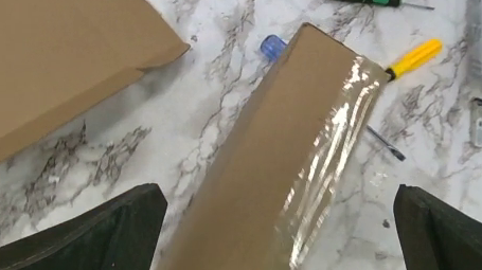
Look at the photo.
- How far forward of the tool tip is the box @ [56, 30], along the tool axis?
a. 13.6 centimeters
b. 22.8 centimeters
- b
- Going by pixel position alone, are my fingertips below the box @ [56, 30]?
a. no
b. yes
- b
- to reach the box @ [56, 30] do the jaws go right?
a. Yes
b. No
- b
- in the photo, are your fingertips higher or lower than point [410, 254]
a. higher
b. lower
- a
